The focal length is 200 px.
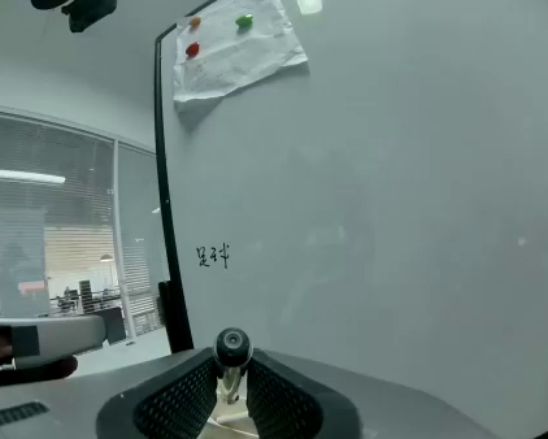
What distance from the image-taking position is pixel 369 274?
173mm

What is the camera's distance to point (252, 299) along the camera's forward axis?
0.663ft

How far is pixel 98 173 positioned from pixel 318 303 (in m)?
1.716

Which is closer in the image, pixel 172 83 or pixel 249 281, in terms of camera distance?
pixel 249 281

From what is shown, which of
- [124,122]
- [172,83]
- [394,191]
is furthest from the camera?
[124,122]

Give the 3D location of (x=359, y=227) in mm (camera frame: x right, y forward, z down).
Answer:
(79, 182, 6)

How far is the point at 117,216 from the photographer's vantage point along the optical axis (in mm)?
1192

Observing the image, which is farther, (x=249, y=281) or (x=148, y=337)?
(x=148, y=337)

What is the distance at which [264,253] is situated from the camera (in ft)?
0.675

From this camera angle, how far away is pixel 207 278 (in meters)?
0.222

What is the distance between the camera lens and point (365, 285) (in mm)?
172

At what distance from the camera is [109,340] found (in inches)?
32.70

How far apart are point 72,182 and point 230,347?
1652mm

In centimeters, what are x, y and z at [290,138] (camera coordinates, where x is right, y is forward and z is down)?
(1.9, 21.5, -8.8)

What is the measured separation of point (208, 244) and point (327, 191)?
5.80 inches

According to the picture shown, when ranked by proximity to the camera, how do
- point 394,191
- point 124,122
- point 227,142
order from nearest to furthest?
point 394,191 < point 227,142 < point 124,122

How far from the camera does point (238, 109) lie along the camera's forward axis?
0.241 meters

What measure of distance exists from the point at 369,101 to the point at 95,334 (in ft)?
1.072

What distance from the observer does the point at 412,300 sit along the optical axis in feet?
0.517

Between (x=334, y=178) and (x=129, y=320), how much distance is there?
1.523 m

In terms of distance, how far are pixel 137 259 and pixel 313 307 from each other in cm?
153.3

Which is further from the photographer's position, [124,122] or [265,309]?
[124,122]

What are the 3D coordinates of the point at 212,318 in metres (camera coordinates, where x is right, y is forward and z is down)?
(-0.074, 0.213, 0.123)
